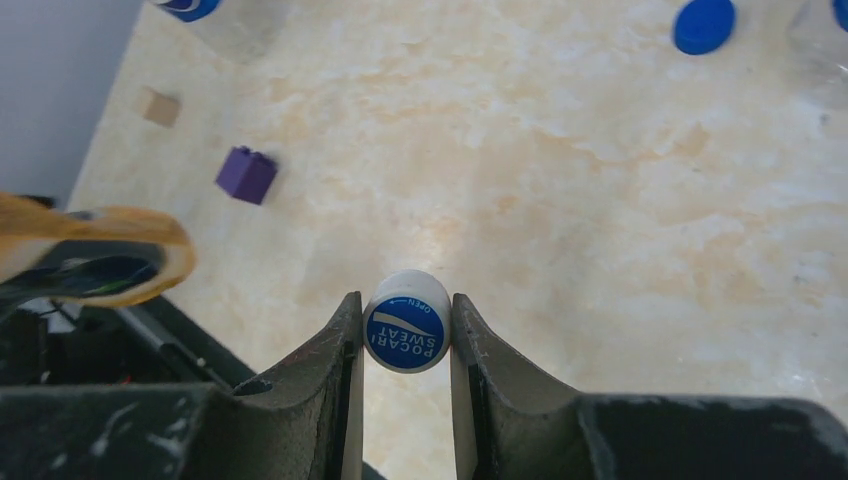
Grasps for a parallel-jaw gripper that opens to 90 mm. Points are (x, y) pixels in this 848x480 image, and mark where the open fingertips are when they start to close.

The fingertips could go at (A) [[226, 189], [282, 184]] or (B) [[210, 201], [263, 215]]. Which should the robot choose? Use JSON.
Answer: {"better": "A", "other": "slips"}

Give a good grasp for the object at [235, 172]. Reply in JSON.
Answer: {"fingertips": [[242, 221], [279, 137]]}

